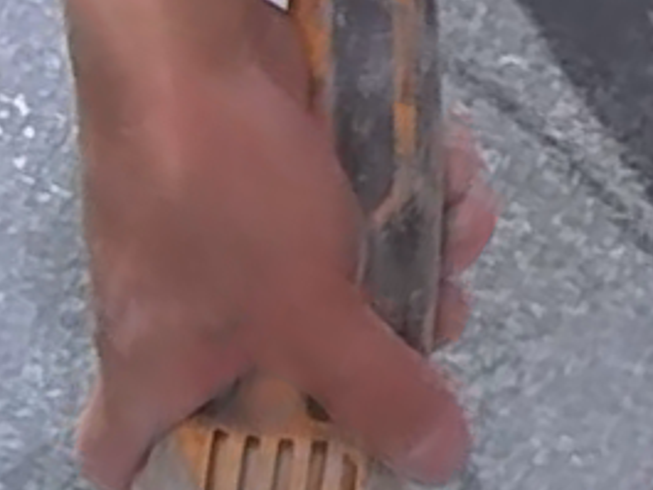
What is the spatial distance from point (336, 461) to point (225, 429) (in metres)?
0.026

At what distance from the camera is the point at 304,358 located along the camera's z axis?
0.311 m

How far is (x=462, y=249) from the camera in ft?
1.124

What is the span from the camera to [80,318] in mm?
491

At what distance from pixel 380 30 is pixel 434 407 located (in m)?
0.086

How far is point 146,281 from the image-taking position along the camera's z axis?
0.986ft

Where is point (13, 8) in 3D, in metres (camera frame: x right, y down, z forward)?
(-0.119, -0.090, 0.522)

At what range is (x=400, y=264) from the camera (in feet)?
1.067

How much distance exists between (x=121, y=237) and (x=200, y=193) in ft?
0.075

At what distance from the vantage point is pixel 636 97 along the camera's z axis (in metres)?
0.550

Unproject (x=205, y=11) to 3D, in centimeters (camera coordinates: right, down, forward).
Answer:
(-2.5, -4.9, 28.9)

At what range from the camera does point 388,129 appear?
1.057ft

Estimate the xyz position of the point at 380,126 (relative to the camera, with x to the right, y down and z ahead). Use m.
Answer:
(0.012, -0.027, 0.322)

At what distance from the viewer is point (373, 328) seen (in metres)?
0.310

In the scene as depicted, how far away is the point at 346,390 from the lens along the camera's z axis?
1.036 feet

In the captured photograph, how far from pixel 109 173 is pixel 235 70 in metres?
0.036
